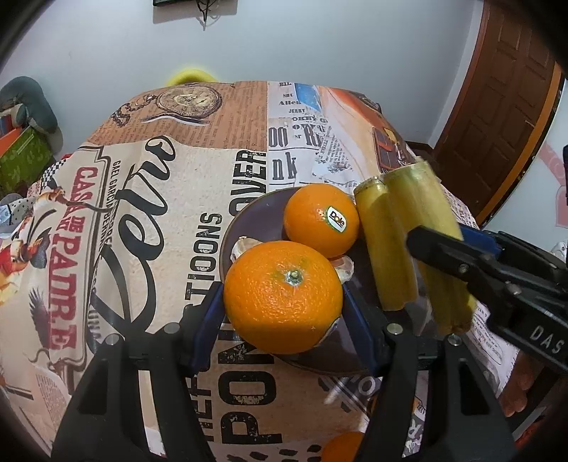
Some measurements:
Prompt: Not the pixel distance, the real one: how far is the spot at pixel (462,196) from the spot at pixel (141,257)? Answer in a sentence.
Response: The distance from the spot at pixel (462,196) to the spot at pixel (141,257) is 2276 mm.

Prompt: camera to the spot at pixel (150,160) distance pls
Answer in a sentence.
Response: The distance from the camera to the spot at pixel (150,160) is 226 mm.

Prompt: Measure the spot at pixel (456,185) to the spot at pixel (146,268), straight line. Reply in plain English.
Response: Straight-line distance, the spot at pixel (456,185) to the spot at pixel (146,268): 2290 mm.

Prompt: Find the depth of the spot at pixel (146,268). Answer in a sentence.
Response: The spot at pixel (146,268) has a depth from the camera of 164 mm.

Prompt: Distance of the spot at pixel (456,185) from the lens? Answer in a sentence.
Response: Measured from the camera, the spot at pixel (456,185) is 1567 mm away.

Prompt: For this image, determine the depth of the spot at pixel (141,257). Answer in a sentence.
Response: The scene depth at the spot at pixel (141,257) is 169 mm.

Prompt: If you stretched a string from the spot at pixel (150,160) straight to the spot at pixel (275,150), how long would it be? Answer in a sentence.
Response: In the real scene, the spot at pixel (150,160) and the spot at pixel (275,150) are separated by 176 mm, point to point.

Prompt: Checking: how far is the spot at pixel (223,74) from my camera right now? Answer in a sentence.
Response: From the lens, the spot at pixel (223,74) is about 907 mm away.

